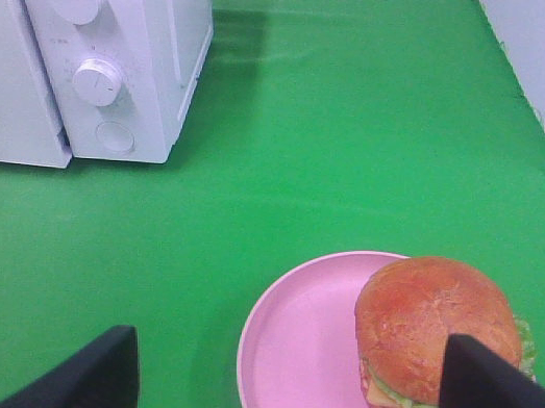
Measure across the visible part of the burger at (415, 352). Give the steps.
Actual size ≈ 11.3 cm
Opposite edges: (362, 393), (499, 290)
Apparent size = √((499 - 362)² + (393 - 290)²) = 171 px
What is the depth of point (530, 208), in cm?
53.5
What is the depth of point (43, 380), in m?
0.085
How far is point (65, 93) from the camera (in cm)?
47.3
